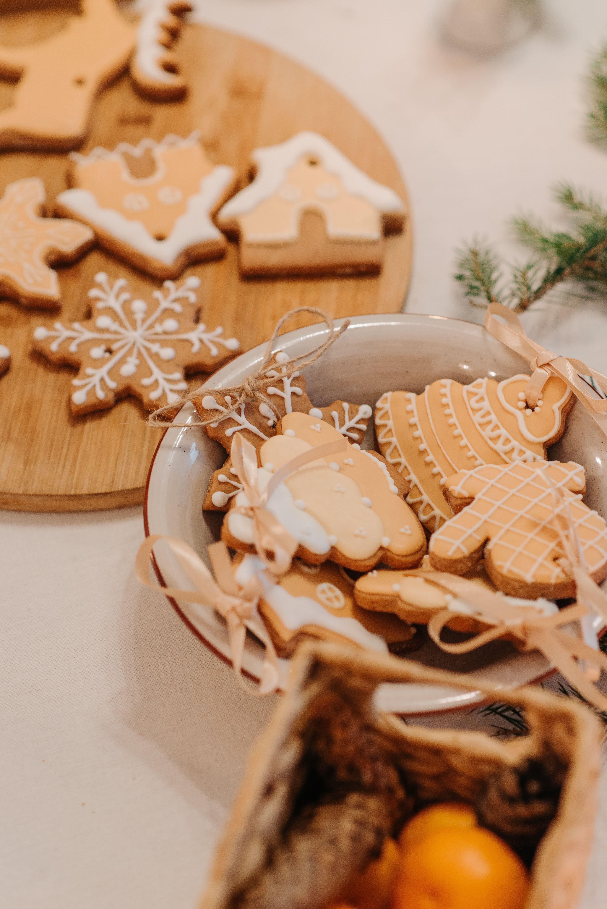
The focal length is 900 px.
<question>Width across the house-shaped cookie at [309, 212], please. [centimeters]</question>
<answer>Close to 9.0 centimeters.</answer>
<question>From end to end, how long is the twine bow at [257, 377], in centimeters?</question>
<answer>Somewhere around 8.5 centimeters.</answer>
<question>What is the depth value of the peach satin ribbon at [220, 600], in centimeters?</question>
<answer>The camera is 29.4 centimeters from the peach satin ribbon at [220, 600].</answer>
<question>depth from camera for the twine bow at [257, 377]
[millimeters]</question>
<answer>I'd say 340 millimeters.</answer>
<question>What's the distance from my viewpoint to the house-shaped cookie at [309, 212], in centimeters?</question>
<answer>Depth: 44.5 centimeters.</answer>
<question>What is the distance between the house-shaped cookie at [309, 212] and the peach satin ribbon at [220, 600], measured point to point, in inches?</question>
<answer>Straight line: 9.0 inches.</answer>
